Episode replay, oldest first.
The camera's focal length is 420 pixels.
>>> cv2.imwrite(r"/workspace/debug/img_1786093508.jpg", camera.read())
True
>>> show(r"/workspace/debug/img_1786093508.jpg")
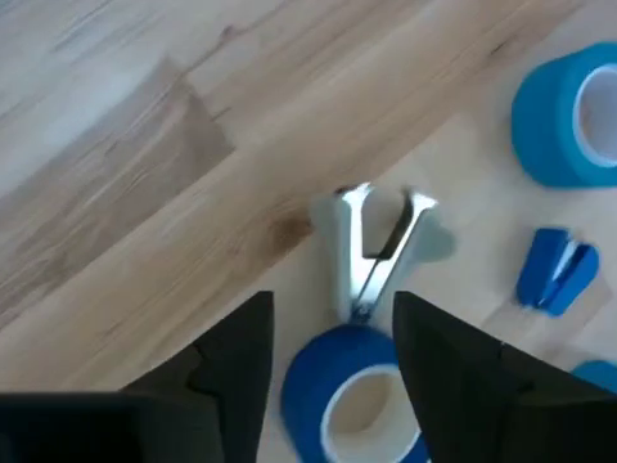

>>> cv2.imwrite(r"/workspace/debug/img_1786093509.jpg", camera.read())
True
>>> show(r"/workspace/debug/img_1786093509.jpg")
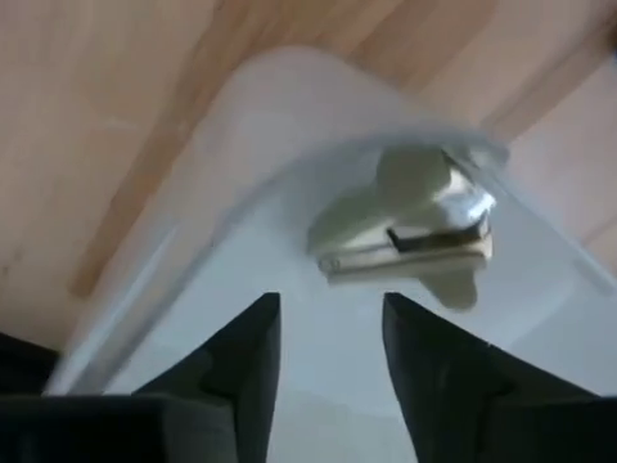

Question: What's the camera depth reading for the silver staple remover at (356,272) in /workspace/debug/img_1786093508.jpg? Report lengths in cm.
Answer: 15.8 centimetres.

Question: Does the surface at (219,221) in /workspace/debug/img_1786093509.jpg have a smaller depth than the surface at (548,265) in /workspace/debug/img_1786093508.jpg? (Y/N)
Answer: Y.

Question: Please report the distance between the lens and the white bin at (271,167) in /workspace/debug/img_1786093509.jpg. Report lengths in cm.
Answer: 13.1 centimetres.

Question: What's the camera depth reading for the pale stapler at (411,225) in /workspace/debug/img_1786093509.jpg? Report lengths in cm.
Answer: 12.3 centimetres.

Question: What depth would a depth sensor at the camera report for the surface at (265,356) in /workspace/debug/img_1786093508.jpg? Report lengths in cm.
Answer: 8.6 centimetres.

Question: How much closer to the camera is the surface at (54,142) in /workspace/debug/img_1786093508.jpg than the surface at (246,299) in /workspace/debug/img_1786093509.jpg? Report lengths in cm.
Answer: 2.6 centimetres.

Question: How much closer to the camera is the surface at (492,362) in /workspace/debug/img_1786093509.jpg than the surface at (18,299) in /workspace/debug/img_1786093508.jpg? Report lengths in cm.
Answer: 6.9 centimetres.

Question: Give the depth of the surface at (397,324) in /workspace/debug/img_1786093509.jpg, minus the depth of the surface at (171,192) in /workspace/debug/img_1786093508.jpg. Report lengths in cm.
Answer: -5.6 centimetres.

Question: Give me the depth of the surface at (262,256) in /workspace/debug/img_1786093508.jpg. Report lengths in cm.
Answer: 16.2 centimetres.

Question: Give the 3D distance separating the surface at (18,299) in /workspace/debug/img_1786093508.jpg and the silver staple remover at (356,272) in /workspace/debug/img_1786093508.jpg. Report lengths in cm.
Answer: 11.8 centimetres.

